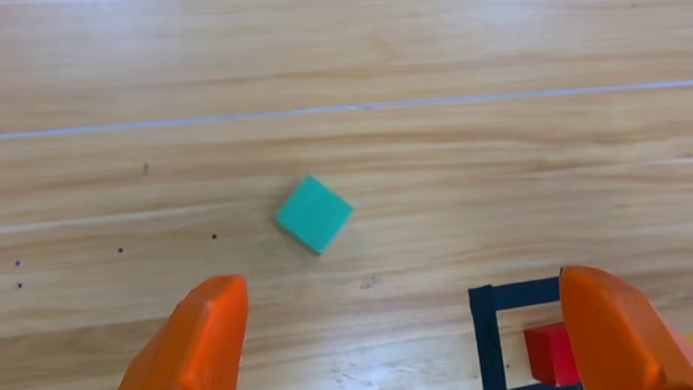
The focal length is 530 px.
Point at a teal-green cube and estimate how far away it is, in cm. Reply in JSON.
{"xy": [314, 213], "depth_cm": 36.6}
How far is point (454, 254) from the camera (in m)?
0.422
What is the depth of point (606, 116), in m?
0.453
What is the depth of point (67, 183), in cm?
38.2
